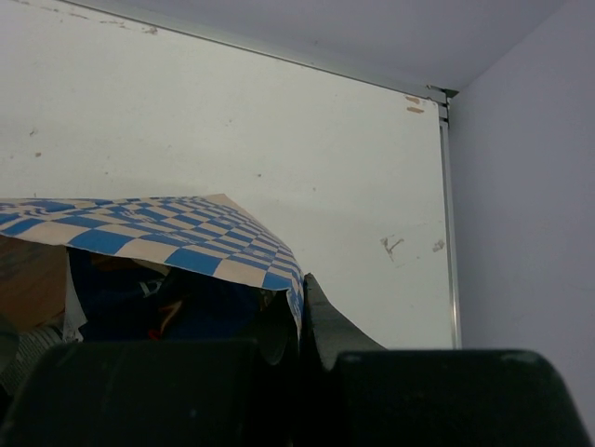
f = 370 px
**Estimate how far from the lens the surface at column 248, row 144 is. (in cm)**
47.9 cm.

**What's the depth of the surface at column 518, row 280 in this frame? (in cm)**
Estimated at 47.5 cm.

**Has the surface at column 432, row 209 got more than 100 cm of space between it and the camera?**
No

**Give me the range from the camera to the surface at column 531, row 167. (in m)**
It's 0.480 m away.

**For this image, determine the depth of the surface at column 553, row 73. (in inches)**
The camera is 18.5 in from the surface at column 553, row 73.

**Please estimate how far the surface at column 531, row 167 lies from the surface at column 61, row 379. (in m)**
Roughly 0.560 m.

